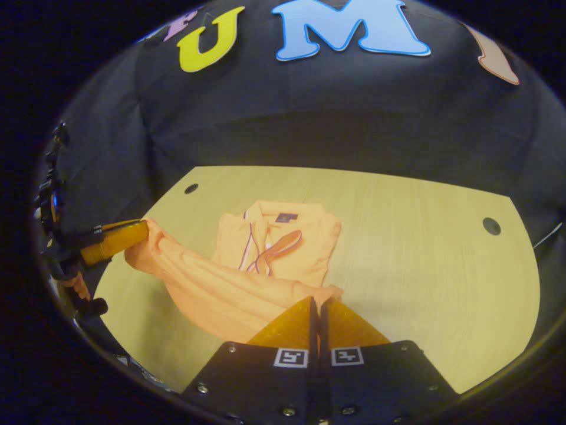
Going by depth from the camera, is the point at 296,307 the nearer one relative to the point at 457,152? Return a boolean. true
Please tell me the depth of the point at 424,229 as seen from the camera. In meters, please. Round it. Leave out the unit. 0.30
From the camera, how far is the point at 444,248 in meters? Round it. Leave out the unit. 0.25
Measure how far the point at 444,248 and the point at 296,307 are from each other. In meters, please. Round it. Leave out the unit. 0.32
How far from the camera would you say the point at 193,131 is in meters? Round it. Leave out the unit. 0.65
